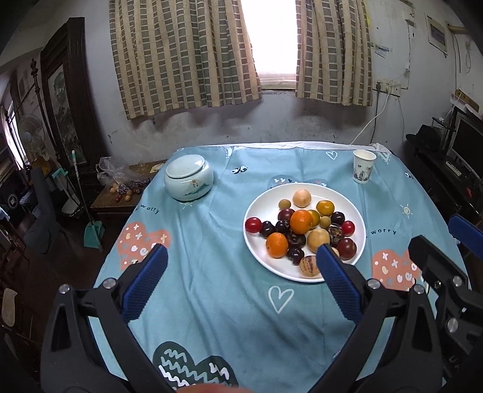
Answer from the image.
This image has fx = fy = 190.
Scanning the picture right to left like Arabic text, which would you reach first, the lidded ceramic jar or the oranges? The oranges
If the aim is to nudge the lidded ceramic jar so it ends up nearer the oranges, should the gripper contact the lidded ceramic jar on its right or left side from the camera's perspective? Left
